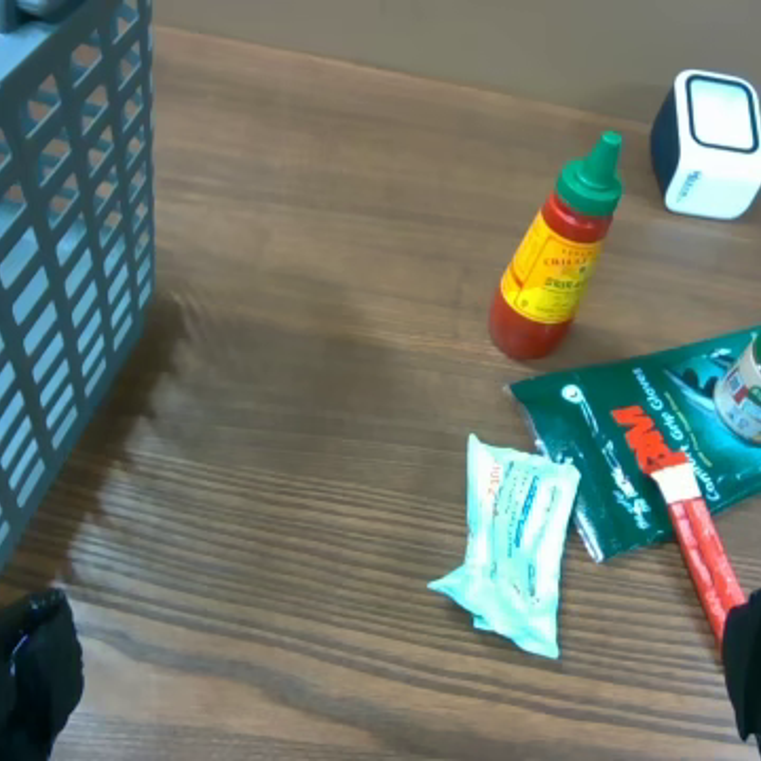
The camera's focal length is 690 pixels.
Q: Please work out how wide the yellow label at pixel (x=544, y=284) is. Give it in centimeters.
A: 5.2 cm
